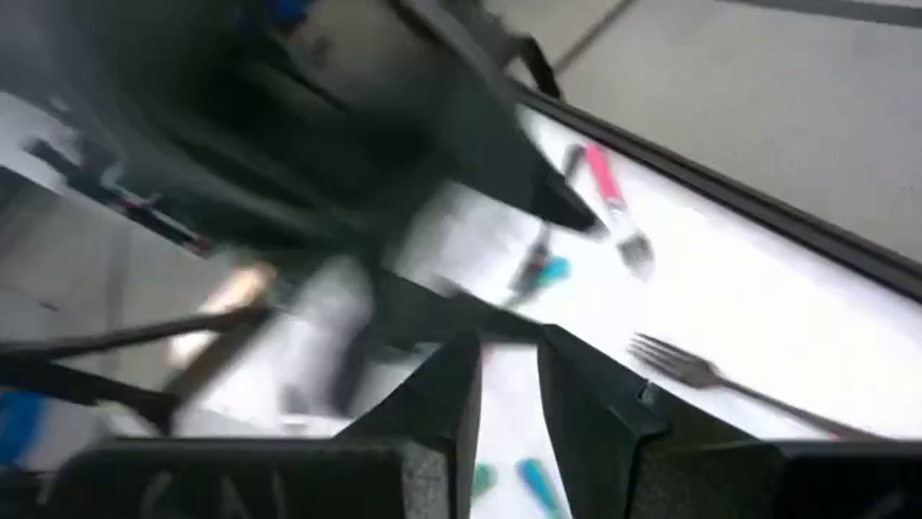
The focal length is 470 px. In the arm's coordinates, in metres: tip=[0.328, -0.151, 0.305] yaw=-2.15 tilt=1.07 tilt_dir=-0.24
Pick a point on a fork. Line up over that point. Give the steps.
Fork: pixel (686, 368)
Going straight down, the gripper lands at: (713, 507)
Offset right in the picture: about 0.009 m (measured parallel to the ground, though from here the point appears left of the landing spot)
Offset up in the picture: about 0.101 m
Picture right, in the arm's axes = (cos(yaw), sin(yaw)) = (cos(-2.15), sin(-2.15)) = (-0.547, -0.837)
Picture up, in the arm's axes = (-sin(yaw), cos(yaw)) = (0.837, -0.547)
Move = offset right * picture right + offset up * picture up = 0.009 * (-0.547, -0.837) + 0.101 * (0.837, -0.547) = (0.080, -0.063) m
New position = tip + move = (0.328, -0.151) + (0.080, -0.063) = (0.408, -0.214) m
Length of the move = sqrt(0.080^2 + (-0.063)^2) = 0.102 m
Already lined up (within 0.02 m)? 0.102 >= 0.02, so no
